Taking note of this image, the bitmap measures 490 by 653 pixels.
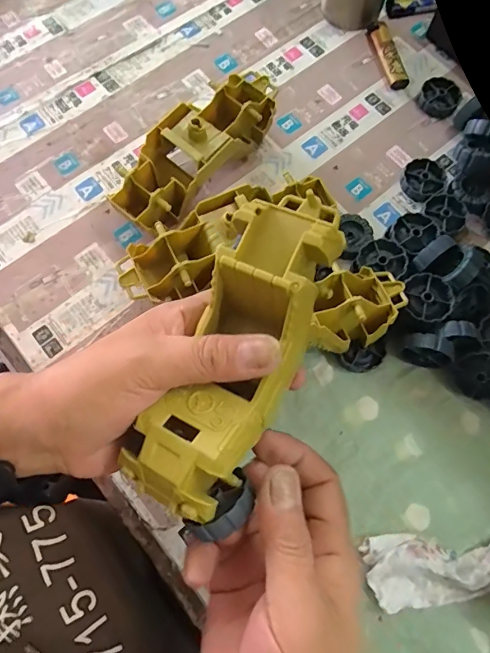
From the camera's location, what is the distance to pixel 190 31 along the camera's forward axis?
458mm

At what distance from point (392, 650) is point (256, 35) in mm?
553

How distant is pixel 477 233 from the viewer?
1.279 feet

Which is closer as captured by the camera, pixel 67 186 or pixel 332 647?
pixel 332 647

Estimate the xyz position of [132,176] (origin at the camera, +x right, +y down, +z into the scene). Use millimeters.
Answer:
(-90, -120, 347)

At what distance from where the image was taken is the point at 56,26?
463mm

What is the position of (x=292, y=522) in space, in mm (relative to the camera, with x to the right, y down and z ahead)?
(22, 93, 206)

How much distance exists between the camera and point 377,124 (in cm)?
42.7

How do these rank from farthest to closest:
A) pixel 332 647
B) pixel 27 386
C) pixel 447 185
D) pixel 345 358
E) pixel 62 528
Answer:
pixel 447 185
pixel 345 358
pixel 62 528
pixel 27 386
pixel 332 647

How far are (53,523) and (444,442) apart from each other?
0.275 metres

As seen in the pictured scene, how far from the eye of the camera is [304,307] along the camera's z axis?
0.697 ft

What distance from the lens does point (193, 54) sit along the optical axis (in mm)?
450

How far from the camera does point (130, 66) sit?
442 mm

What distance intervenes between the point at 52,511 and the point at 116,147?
0.320 m

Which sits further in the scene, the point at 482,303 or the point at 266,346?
the point at 482,303

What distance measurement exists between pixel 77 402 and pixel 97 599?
14.0 cm

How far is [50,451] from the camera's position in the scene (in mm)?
208

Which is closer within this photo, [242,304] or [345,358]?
[242,304]

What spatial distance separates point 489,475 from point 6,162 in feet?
1.608

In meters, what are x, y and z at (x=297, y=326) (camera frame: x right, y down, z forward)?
(0.026, 0.000, 0.216)

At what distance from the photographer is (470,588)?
0.290 m

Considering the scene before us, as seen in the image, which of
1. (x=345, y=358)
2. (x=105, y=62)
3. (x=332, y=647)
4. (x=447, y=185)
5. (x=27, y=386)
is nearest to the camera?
(x=332, y=647)

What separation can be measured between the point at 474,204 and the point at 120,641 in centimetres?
42.2
